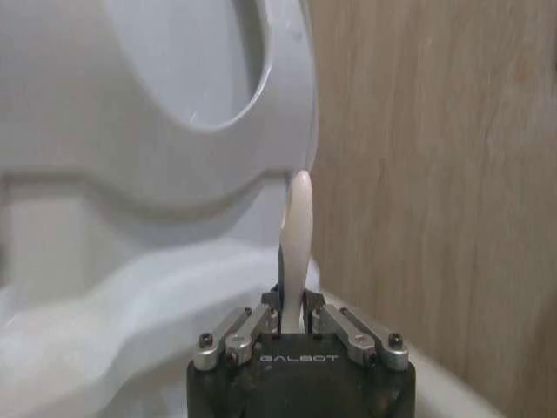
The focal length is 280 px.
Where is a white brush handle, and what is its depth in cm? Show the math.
Position in the image: (297, 231)
Endpoints: (282, 252), (310, 252)
Apparent size = 310 - 282 = 28 px
Physical size: about 2.1 cm
Depth = focal length * physical size / apparent size = 280 * 2.1 / 28 = 21.0 cm
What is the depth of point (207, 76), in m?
0.36
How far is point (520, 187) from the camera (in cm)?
46.7
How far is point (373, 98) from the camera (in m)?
0.64
